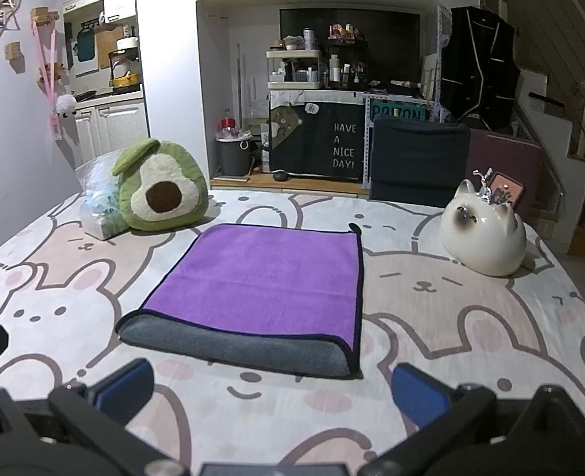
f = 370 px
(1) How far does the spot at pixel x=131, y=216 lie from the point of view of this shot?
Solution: about 25.8 inches
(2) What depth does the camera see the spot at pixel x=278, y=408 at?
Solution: about 13.4 inches
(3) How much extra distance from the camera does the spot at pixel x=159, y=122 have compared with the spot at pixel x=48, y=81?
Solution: about 51.2 inches
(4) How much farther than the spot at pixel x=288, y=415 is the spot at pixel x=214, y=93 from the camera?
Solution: about 79.3 inches
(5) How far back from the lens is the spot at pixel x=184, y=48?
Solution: about 80.8 inches
